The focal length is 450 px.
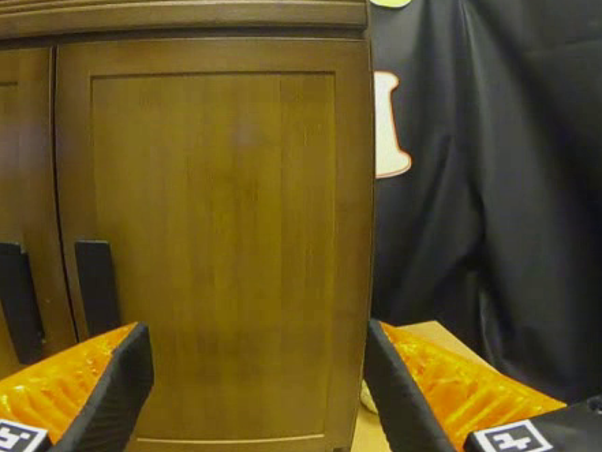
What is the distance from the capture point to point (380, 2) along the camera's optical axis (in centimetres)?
106.0

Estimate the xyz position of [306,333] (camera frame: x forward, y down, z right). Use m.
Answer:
(0.414, 0.119, 0.007)

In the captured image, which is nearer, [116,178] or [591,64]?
[116,178]

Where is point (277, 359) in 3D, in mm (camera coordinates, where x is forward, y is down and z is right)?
(418, 151, -20)

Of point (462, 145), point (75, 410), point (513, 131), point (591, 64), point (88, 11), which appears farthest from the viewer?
point (462, 145)

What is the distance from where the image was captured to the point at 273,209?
37.1 centimetres

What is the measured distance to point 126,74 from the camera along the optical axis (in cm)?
31.8

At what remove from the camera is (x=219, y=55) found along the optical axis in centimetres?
32.9

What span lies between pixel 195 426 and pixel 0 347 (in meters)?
0.226

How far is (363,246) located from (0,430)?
347 millimetres

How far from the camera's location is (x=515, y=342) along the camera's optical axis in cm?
98.1

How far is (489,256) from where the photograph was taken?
3.440 ft

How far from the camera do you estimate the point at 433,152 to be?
1116mm

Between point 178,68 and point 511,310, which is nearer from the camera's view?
point 178,68

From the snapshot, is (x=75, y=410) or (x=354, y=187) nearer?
(x=75, y=410)

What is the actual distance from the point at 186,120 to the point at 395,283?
93.8 cm

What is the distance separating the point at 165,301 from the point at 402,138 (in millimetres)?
879

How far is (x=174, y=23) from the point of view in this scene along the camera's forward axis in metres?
0.318

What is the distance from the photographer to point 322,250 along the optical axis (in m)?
0.390

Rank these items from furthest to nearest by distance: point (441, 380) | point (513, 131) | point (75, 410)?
point (513, 131) → point (441, 380) → point (75, 410)

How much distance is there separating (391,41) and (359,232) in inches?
35.56

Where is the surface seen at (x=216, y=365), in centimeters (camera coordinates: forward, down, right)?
(40.9, 15.8, -7.9)

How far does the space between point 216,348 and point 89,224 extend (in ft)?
0.577
